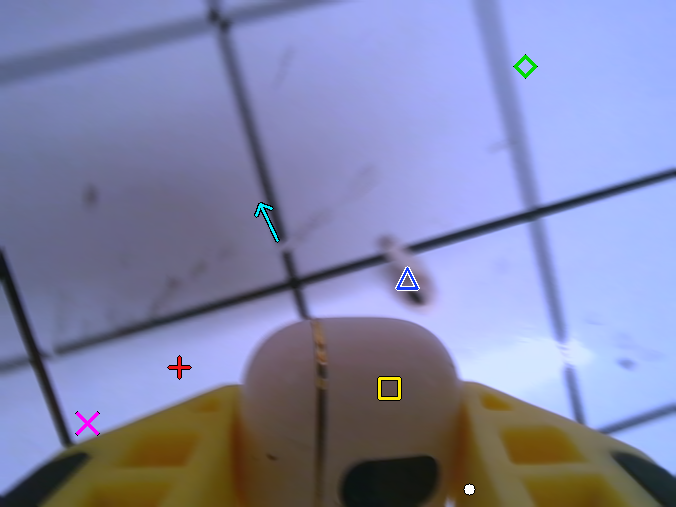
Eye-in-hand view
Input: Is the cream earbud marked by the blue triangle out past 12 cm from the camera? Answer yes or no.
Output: yes
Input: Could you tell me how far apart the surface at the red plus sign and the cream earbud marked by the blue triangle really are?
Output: about 9.4 cm
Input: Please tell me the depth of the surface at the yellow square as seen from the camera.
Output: about 7.1 cm
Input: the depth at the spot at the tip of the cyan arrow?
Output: about 15.8 cm
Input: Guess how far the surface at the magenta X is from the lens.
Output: about 15.8 cm
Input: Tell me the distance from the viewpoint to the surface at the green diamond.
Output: about 16.3 cm
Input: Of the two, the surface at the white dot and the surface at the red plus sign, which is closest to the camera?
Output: the surface at the white dot
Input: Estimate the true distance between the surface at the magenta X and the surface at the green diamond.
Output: about 21.9 cm
